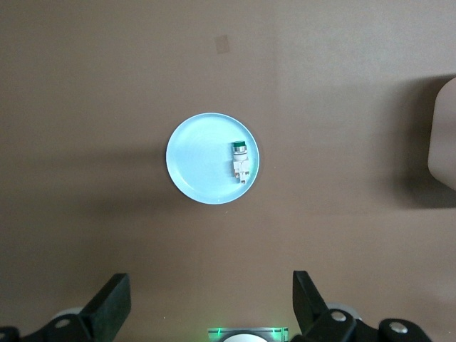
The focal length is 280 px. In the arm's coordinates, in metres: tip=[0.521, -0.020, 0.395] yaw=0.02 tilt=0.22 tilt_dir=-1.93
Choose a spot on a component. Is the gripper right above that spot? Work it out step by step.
Component: at (241, 164)
Going straight down, the gripper lands at: (240, 150)
Offset right in the picture ~ 0.000 m
Offset up in the picture ~ -0.025 m
Picture right, in the arm's axes = (cos(yaw), sin(yaw)) = (cos(0.02), sin(0.02)) = (1.000, 0.020)
Picture up, in the arm's axes = (-sin(yaw), cos(yaw)) = (-0.020, 1.000)
Move = offset right * picture right + offset up * picture up = 0.000 * (1.000, 0.020) + (-0.025) * (-0.020, 1.000) = (0.001, -0.025) m
New position = tip + move = (0.521, -0.020) + (0.001, -0.025) = (0.522, -0.045) m
Length of the move = sqrt(0.001**2 + (-0.025)**2) = 0.025 m
Lined up (within 0.02 m)? 0.025 >= 0.02, so no
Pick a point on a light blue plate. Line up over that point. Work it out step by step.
Light blue plate: at (200, 149)
Going straight down, the gripper lands at: (240, 150)
Offset right in the picture ~ -0.082 m
Offset up in the picture ~ -0.004 m
Picture right, in the arm's axes = (cos(yaw), sin(yaw)) = (cos(0.02), sin(0.02)) = (1.000, 0.020)
Picture up, in the arm's axes = (-sin(yaw), cos(yaw)) = (-0.020, 1.000)
Move = offset right * picture right + offset up * picture up = -0.082 * (1.000, 0.020) + (-0.004) * (-0.020, 1.000) = (-0.082, -0.006) m
New position = tip + move = (0.521, -0.020) + (-0.082, -0.006) = (0.439, -0.026) m
Length of the move = sqrt((-0.082)**2 + (-0.006)**2) = 0.082 m
Already lined up (within 0.02 m)? 0.082 >= 0.02, so no
